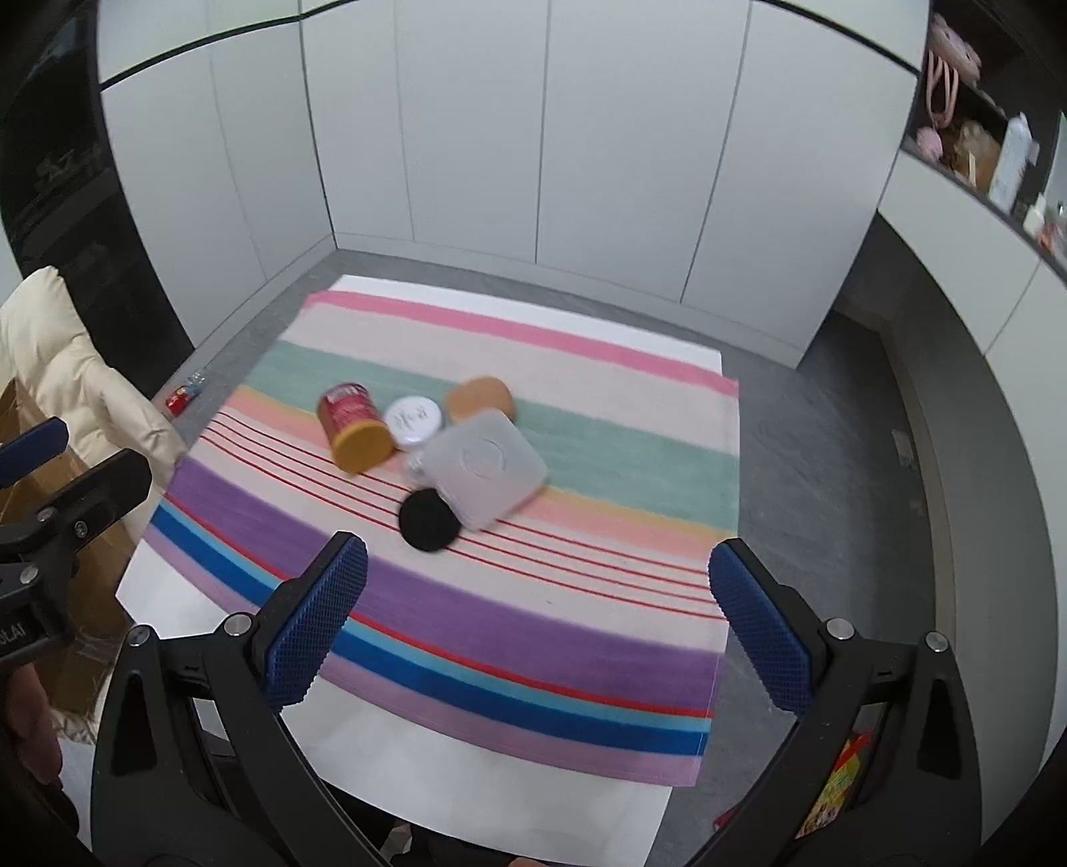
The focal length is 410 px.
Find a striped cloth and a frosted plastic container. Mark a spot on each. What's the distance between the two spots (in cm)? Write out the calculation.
Striped cloth: pixel (565, 636), depth ≈ 27.4 cm
Frosted plastic container: pixel (483, 467), depth ≈ 31.9 cm
Difference in the image plane ≈ 13.8 cm
Depth difference = 31.9 − 27.4 = 4.5 cm
Total distance = √(difference in the image plane² + depth difference²) = √(13.8² + 4.5²) = 14.5 cm
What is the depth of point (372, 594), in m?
0.283
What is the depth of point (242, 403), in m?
0.388
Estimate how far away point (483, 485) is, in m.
0.311
